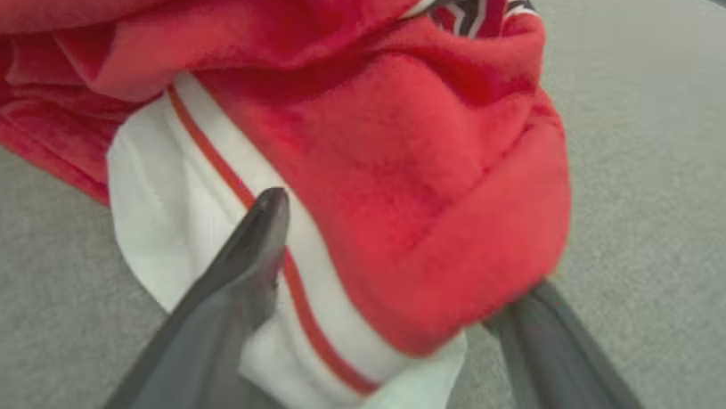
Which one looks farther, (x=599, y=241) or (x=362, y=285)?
(x=599, y=241)

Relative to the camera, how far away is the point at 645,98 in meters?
0.288

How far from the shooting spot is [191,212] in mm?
114

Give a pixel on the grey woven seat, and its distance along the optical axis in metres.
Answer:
[721,202], 0.231 metres

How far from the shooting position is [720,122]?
0.979ft

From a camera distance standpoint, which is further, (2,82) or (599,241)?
(599,241)

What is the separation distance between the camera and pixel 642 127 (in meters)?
0.259

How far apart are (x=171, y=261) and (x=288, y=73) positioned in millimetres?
63

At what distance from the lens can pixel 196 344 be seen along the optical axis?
70 millimetres

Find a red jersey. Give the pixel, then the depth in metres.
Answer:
(339, 69), 0.099 metres

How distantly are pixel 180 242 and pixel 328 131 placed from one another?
0.187 ft

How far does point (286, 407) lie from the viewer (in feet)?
0.344

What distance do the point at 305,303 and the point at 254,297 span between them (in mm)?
17

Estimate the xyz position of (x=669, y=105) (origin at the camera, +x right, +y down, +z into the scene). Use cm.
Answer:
(20.8, -6.7, 29.1)

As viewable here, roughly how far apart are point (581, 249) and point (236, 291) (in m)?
0.146

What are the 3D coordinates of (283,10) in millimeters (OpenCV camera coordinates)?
(-18, -44, 94)

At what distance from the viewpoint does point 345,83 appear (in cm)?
9.9

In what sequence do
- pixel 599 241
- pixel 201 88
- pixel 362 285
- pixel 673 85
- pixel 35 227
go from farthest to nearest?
pixel 673 85 → pixel 599 241 → pixel 35 227 → pixel 201 88 → pixel 362 285

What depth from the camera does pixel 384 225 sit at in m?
0.093
